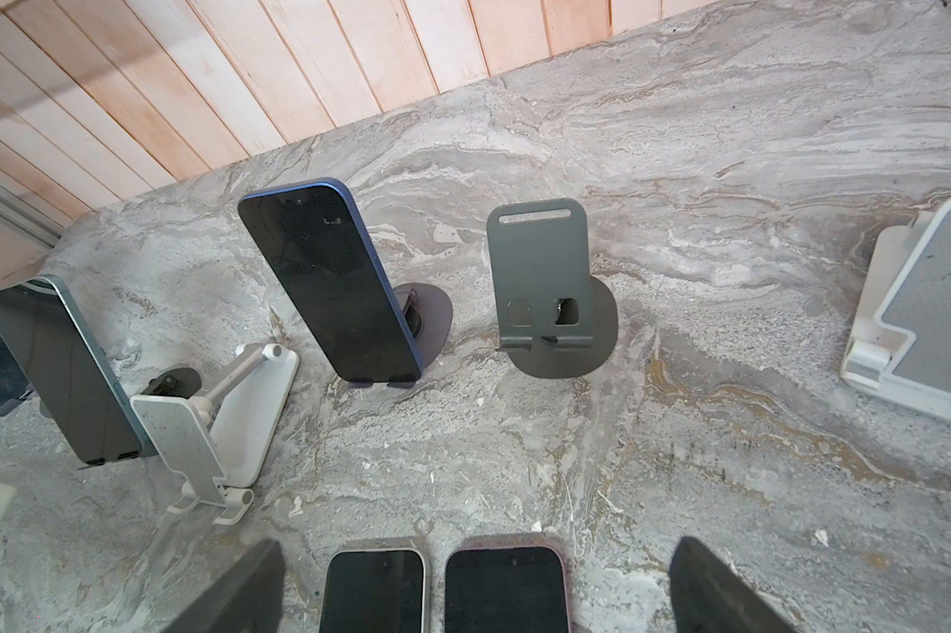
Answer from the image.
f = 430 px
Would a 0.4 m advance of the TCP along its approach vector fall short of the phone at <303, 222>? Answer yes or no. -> No
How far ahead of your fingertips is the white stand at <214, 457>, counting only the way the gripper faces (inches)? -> 6.7 in
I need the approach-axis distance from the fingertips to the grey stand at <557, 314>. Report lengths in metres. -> 0.169 m
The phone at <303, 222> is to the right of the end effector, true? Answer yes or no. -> No
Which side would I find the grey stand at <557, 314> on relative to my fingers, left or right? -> Right
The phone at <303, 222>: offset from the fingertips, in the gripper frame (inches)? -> Left 3.6 in / up 1.0 in / forward 6.9 in
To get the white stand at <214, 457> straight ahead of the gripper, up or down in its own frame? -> Down
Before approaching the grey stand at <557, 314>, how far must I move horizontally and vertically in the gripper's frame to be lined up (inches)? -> Right 2.1 in / down 1.0 in
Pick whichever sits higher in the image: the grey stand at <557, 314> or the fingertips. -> The grey stand at <557, 314>
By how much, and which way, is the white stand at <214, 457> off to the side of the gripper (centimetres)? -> Left 18.2 cm
